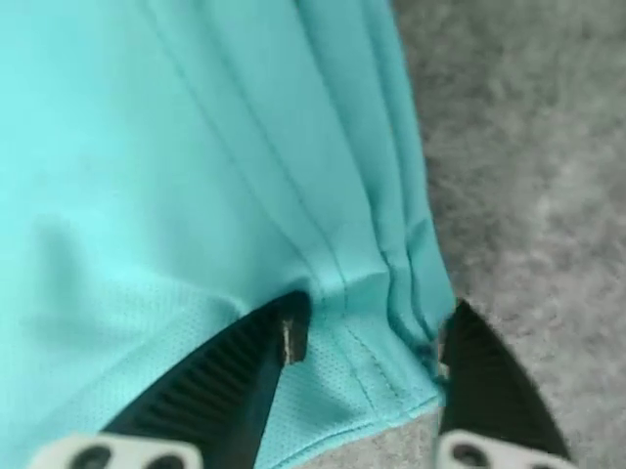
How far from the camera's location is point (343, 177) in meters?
0.106

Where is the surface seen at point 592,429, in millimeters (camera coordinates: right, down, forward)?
(103, 73, 162)

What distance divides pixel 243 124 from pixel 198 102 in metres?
0.011

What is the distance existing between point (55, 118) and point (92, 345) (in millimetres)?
65

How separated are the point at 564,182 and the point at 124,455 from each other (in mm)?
110

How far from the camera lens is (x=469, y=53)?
0.305 ft

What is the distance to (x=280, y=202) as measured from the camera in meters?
0.111

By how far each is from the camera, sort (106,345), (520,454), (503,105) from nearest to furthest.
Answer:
(520,454) → (503,105) → (106,345)

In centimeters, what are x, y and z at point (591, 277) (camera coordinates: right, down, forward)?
(7.9, 1.3, 12.4)

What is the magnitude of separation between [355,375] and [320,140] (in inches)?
2.64

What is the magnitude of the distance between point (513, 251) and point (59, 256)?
0.122 meters

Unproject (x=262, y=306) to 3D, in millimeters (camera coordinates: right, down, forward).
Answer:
(-13, 21, 121)

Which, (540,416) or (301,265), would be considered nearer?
(540,416)

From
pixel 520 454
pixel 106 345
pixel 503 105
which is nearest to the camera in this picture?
pixel 520 454

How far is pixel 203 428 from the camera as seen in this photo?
84mm

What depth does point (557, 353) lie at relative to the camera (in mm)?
141

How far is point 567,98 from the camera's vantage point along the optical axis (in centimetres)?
9.8

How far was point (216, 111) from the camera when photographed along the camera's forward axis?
10.3 cm

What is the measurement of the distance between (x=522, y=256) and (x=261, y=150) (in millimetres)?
75

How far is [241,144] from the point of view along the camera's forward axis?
10.6cm

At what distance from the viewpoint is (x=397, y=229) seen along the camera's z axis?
109 millimetres

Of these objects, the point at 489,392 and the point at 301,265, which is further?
the point at 301,265

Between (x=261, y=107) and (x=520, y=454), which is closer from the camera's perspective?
(x=520, y=454)
